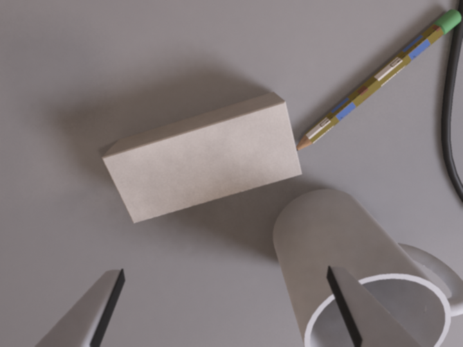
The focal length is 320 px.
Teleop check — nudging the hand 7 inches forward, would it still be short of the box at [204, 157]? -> No.
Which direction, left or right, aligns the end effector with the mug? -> Right.
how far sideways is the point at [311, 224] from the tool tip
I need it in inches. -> Right by 2.2 inches.
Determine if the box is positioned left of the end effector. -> Yes.
